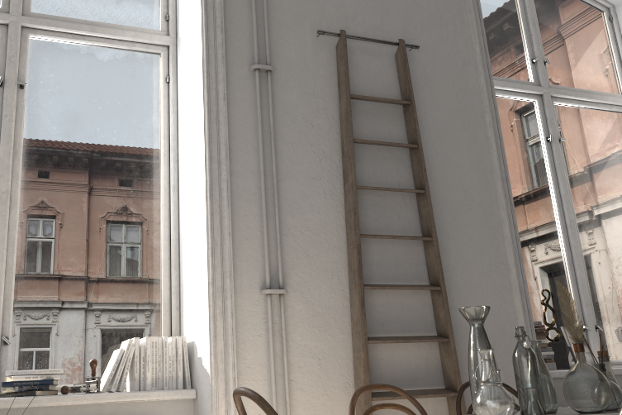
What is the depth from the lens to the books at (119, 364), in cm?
344.9
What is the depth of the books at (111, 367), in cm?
343.1
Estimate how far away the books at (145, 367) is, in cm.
348.7
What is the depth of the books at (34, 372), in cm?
329.8
